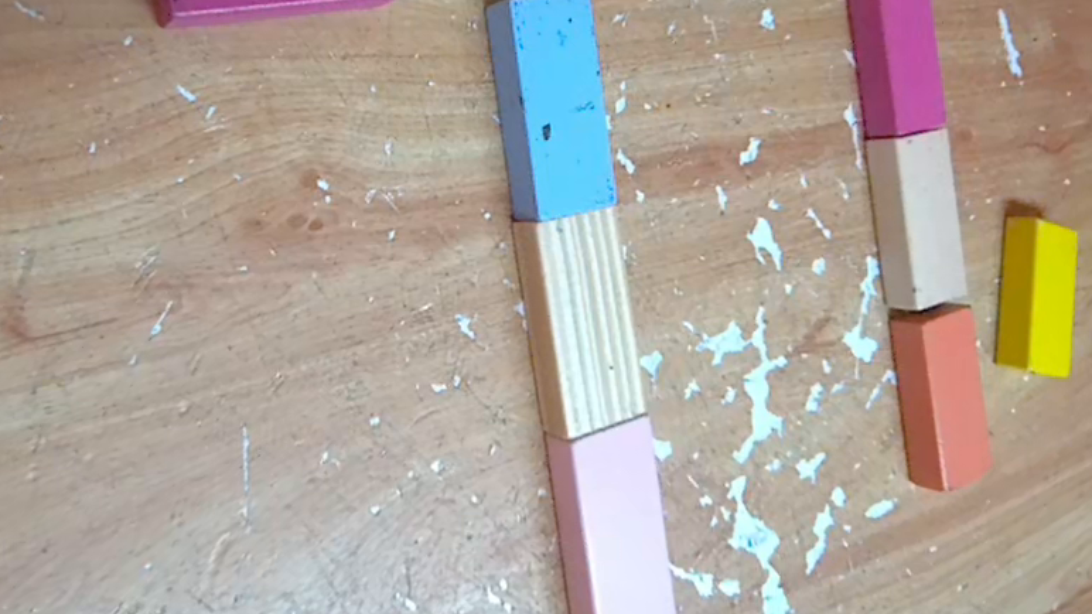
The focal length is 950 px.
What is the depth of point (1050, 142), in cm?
40.7
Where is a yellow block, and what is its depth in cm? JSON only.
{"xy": [1037, 241], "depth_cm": 38.0}
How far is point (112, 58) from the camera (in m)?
0.23
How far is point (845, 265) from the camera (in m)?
0.35
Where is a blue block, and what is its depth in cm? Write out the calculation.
Position in the image: (538, 29)
Endpoints: (498, 113), (605, 99)
Size in the image = √((605 - 498)² + (113 - 99)²) = 108 px
Physical size ≈ 3.2 cm
Distance from the camera = focal length · physical size / size in the image = 950 · 3.2 / 108 = 28.1 cm
